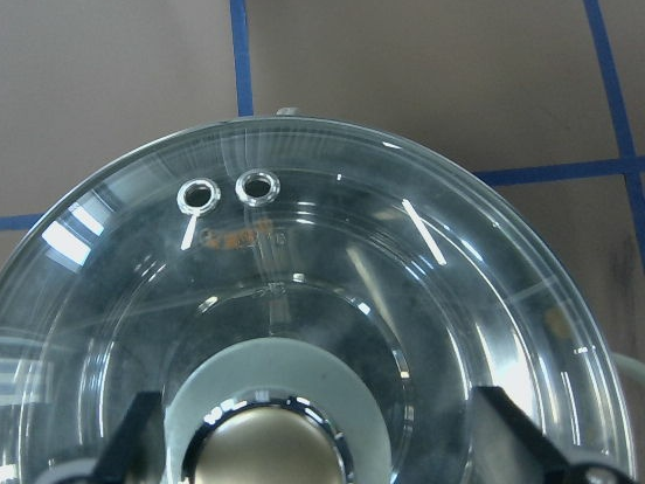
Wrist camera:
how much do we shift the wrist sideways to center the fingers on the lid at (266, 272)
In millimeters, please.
Left: 16 mm
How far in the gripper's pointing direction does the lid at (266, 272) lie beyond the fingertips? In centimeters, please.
~9.9 cm
